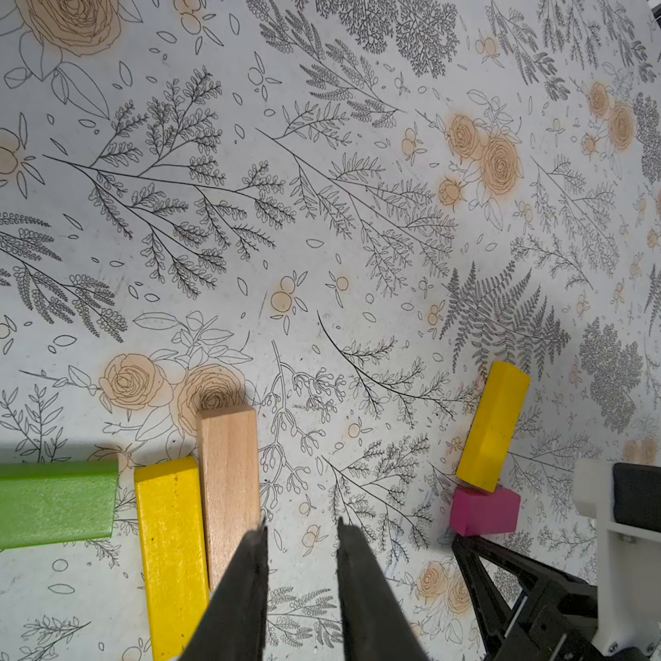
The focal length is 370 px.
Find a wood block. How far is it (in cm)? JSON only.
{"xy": [230, 481], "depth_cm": 19.7}
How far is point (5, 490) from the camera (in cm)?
15.5
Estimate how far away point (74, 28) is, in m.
0.163
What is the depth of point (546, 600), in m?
0.223
